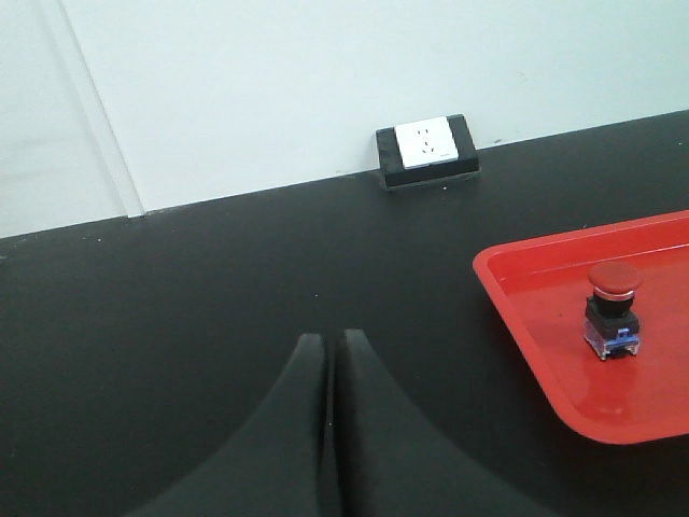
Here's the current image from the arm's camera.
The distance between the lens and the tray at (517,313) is 0.468m.
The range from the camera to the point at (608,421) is 0.392m.
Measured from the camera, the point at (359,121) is 0.875m away.
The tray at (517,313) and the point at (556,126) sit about 0.535m from each other.
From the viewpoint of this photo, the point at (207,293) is 0.657m away.
